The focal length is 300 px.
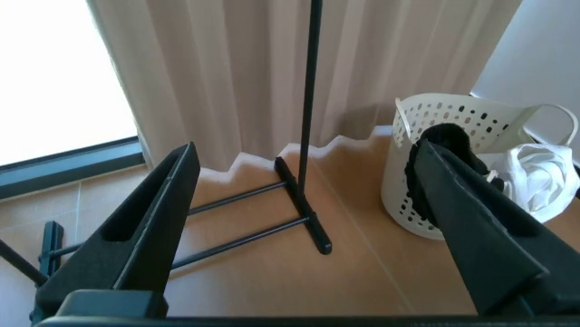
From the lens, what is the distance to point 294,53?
0.92m

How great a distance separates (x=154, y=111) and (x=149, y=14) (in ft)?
0.82

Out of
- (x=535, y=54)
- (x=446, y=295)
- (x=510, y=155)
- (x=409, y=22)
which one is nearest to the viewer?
(x=510, y=155)

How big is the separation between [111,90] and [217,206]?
0.53m

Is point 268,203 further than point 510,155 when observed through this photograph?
Yes

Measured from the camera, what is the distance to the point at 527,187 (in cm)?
67.2

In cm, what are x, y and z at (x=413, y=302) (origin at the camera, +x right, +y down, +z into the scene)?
(34.9, 37.5, 80.5)

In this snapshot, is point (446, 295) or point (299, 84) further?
point (299, 84)

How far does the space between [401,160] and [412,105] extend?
0.774ft

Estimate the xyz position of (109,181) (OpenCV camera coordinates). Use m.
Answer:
(-0.637, 0.061, 1.069)

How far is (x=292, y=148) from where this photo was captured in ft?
3.95

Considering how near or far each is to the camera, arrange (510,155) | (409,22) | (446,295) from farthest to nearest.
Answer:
1. (409,22)
2. (446,295)
3. (510,155)

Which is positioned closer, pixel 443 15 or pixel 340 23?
pixel 340 23

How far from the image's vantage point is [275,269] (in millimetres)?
863

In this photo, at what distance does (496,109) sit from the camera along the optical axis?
91.7cm

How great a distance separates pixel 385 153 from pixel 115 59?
0.98 m

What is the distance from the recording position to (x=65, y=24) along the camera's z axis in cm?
83.1

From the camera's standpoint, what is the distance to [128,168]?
1108 mm

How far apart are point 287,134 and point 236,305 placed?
0.61m

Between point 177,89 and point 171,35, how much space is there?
15.4 cm

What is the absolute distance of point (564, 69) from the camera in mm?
1035

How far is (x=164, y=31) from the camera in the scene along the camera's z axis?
0.72 metres

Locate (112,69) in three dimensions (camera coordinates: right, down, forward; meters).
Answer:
(-0.418, -0.229, 0.715)
